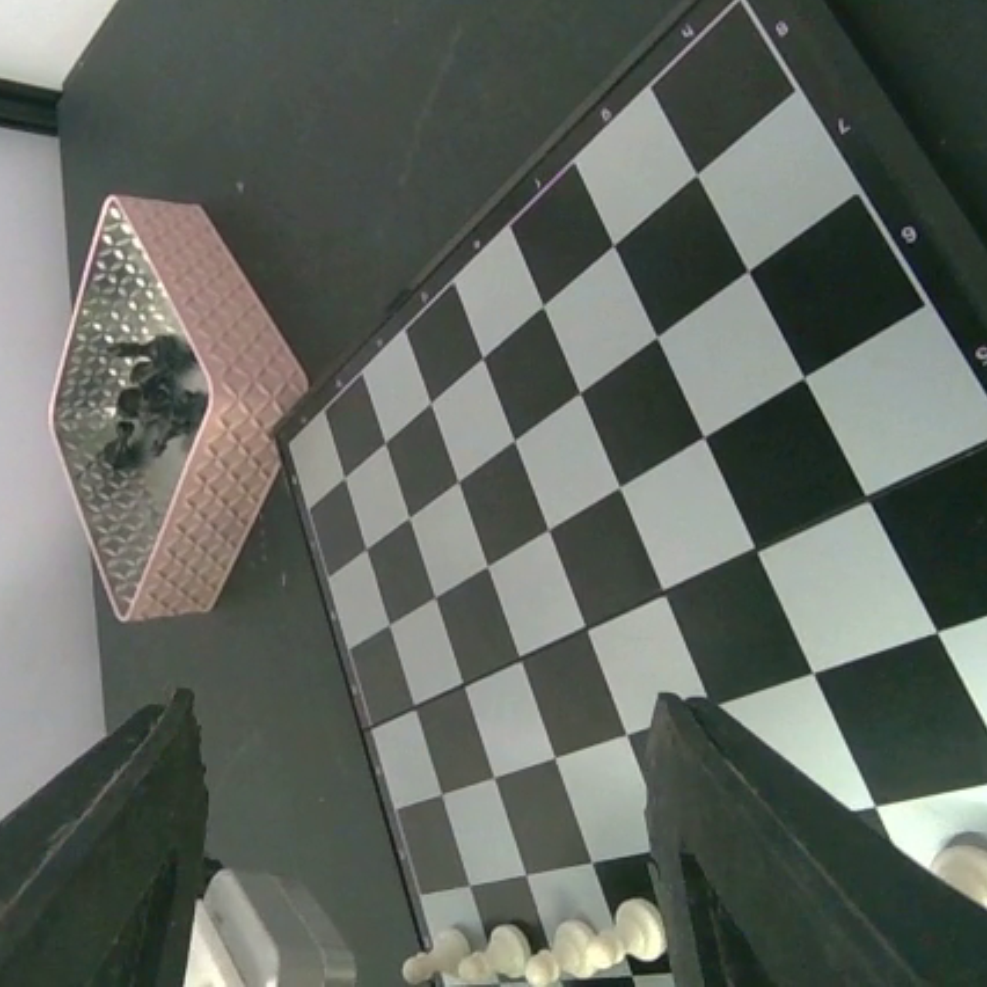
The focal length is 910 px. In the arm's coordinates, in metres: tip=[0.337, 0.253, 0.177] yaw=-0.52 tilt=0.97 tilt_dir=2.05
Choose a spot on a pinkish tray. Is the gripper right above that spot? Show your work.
Pinkish tray: pixel (167, 524)
Going straight down, the gripper lands at: (978, 596)
Offset right in the image: about -0.340 m
Offset up in the image: about -0.006 m, after correcting for the viewing angle (in raw pixels, the point is above the landing spot)
Image right, in the arm's axes = (cos(yaw), sin(yaw)) = (cos(-0.52), sin(-0.52)) = (0.868, -0.497)
Image up, in the arm's axes = (-sin(yaw), cos(yaw)) = (0.497, 0.868)
Move = offset right * image right + offset up * image up = -0.340 * (0.868, -0.497) + (-0.006) * (0.497, 0.868) = (-0.298, 0.164) m
Goal = tip + move = (0.337, 0.253) + (-0.298, 0.164) = (0.039, 0.417) m
Distance to move = sqrt((-0.298)^2 + 0.164^2) = 0.340 m
Lined up (within 0.02 m)? 0.340 >= 0.02, so no
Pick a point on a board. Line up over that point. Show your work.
Board: pixel (719, 425)
Going straight down, the gripper lands at: (978, 596)
Offset right in the image: about -0.061 m
Offset up in the image: about 0.038 m
Image right, in the arm's axes = (cos(yaw), sin(yaw)) = (cos(-0.52), sin(-0.52)) = (0.868, -0.497)
Image up, in the arm's axes = (-sin(yaw), cos(yaw)) = (0.497, 0.868)
Move = offset right * image right + offset up * image up = -0.061 * (0.868, -0.497) + 0.038 * (0.497, 0.868) = (-0.034, 0.063) m
Goal = tip + move = (0.337, 0.253) + (-0.034, 0.063) = (0.303, 0.316) m
Distance to move = sqrt((-0.034)^2 + 0.063^2) = 0.072 m
Lined up before the move (within 0.02 m)? 0.072 >= 0.02, so no
